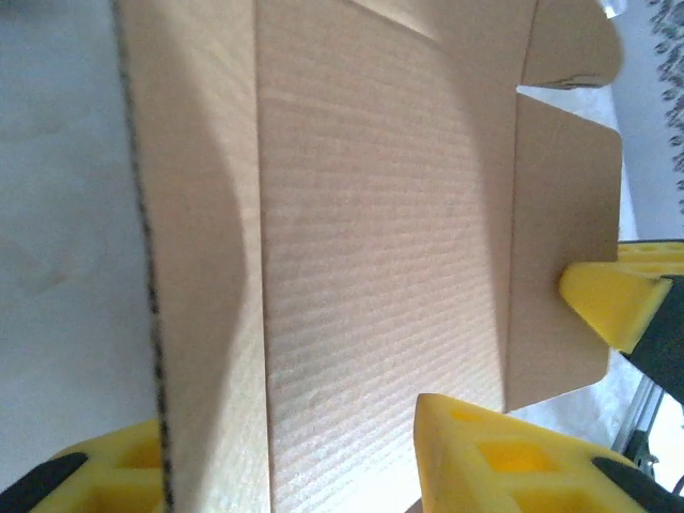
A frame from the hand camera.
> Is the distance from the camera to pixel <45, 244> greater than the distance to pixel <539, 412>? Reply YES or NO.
NO
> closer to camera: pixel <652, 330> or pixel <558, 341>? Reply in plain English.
The closer one is pixel <652, 330>.
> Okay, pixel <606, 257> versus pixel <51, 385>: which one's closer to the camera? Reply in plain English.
That would be pixel <51, 385>.
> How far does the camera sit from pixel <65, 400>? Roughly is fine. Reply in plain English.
It's roughly 13 cm from the lens.
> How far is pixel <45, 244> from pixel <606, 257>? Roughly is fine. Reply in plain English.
22 cm
